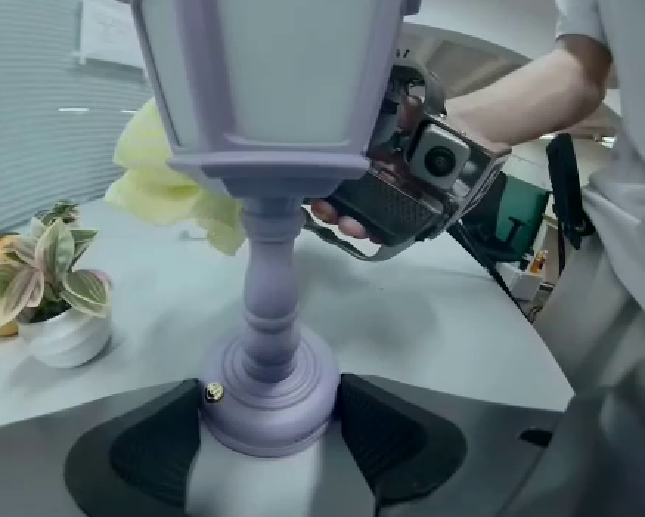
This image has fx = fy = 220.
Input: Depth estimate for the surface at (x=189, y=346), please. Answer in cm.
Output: Around 12.0 centimeters.
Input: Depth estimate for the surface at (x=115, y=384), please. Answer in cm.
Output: Around 8.0 centimeters.
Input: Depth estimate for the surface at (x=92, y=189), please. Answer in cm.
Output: Around 48.4 centimeters.
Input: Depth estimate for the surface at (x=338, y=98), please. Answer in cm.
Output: Around 4.0 centimeters.
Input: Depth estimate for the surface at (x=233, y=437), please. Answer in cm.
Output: Around 7.2 centimeters.
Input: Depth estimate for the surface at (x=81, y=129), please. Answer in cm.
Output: Around 39.4 centimeters.
